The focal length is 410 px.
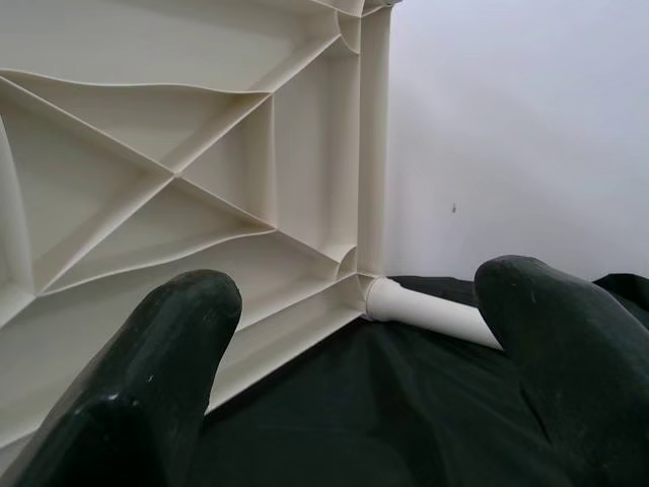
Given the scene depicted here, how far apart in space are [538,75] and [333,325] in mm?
380

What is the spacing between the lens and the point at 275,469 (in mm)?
259

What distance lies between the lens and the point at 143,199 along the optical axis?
23.7 centimetres

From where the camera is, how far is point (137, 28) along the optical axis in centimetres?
21.7

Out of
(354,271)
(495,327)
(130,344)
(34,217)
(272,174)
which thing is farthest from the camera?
(354,271)

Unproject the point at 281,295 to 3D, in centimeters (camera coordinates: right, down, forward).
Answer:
(-3.8, 4.9, 35.5)

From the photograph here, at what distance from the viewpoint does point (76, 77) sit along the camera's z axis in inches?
7.71

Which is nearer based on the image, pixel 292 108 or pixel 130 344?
pixel 130 344

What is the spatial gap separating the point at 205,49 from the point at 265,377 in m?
0.266

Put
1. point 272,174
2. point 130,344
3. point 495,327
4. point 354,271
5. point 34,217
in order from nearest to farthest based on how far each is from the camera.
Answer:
point 130,344, point 495,327, point 34,217, point 272,174, point 354,271

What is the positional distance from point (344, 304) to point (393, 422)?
0.477ft

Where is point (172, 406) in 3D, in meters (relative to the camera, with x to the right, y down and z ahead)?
(-0.024, 0.027, 0.065)

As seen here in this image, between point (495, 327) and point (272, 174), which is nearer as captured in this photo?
point (495, 327)

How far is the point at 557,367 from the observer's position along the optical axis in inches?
2.78

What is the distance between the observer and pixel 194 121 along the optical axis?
251 millimetres

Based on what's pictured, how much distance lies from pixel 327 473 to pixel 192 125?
233 millimetres

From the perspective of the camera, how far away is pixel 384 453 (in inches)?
11.04

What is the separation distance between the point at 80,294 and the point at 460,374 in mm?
328

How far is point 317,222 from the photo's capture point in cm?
37.6

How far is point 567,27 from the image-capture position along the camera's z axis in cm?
47.0

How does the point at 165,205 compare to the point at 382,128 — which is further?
the point at 382,128

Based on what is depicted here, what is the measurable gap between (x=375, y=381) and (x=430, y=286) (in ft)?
0.612

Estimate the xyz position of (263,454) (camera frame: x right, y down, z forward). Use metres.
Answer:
(-0.041, 0.143, 0.272)
